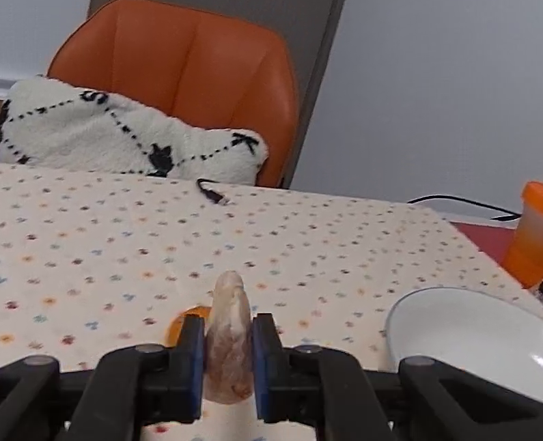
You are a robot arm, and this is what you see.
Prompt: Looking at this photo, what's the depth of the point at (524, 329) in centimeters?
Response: 38.3

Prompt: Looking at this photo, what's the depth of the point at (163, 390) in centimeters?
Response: 9.5

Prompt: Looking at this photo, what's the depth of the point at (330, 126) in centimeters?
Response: 183.9

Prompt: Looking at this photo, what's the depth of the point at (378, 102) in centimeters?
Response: 158.6

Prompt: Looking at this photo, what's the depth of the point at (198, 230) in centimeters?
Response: 45.5

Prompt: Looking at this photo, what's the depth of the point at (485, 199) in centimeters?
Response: 118.9

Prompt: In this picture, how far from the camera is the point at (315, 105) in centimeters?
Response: 193.5

